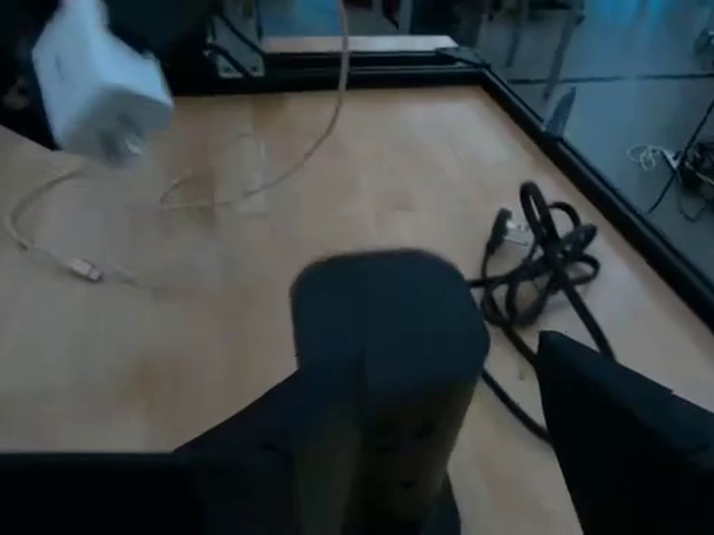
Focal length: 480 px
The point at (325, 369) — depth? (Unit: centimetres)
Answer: 8 cm
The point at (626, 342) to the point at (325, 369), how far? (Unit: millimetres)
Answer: 320 mm
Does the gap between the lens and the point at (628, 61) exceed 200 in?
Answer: no
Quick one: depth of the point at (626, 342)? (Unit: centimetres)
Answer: 33 cm
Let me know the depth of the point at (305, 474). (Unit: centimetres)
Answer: 6 cm
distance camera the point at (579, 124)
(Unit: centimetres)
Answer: 264 cm
